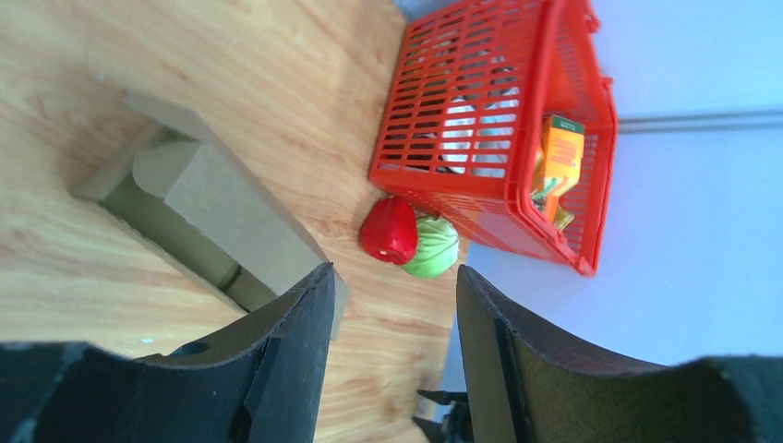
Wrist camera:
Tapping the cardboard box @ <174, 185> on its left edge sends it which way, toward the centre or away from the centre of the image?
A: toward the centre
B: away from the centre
A: toward the centre
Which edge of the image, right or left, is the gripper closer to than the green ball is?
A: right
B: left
B: left
